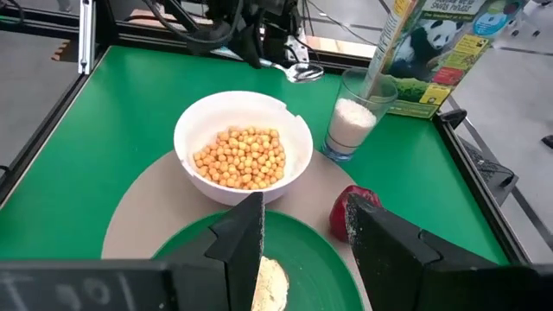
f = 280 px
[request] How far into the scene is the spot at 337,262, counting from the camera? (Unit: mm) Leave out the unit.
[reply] 346
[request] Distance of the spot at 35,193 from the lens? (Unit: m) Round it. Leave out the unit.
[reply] 0.37
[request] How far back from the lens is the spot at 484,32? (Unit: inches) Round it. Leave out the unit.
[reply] 18
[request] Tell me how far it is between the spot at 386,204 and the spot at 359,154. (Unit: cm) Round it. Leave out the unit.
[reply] 11
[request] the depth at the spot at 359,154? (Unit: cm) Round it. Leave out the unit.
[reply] 53
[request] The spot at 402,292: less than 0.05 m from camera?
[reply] Nope.
